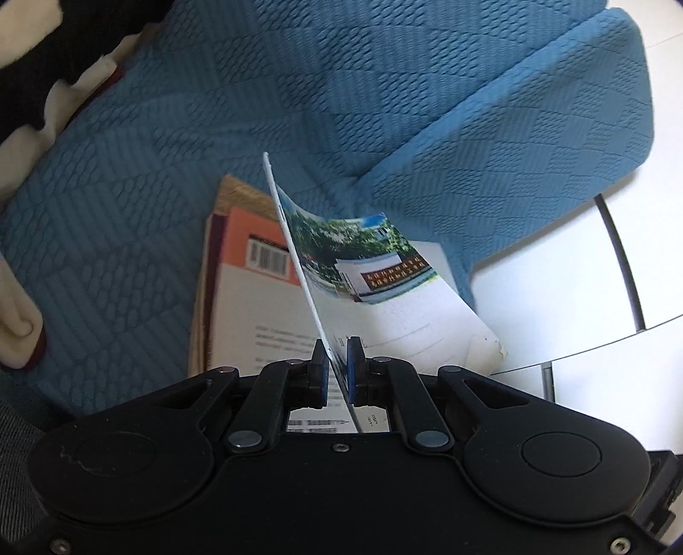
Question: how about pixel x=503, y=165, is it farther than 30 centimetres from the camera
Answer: Yes

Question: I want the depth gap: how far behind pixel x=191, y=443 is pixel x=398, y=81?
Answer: About 29.4 centimetres

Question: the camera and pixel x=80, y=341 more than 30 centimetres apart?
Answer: No

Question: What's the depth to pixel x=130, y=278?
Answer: About 20.9 centimetres

